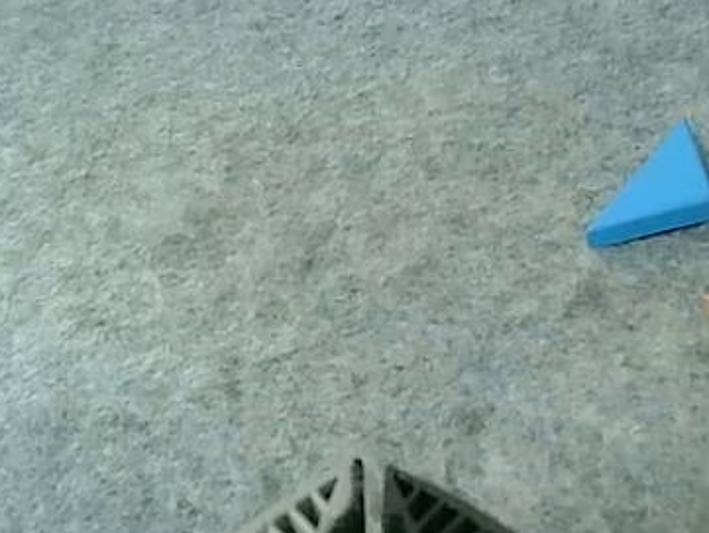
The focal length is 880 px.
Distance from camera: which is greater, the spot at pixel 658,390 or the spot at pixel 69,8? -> The spot at pixel 69,8.
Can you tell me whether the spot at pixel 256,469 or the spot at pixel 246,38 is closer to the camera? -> The spot at pixel 256,469.
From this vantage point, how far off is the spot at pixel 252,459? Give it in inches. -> ~9.5 inches.
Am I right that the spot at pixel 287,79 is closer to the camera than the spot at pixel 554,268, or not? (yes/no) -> No.
